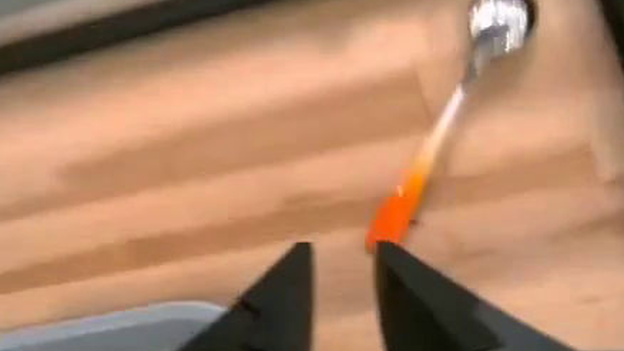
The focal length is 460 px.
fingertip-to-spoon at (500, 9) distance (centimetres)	20.1
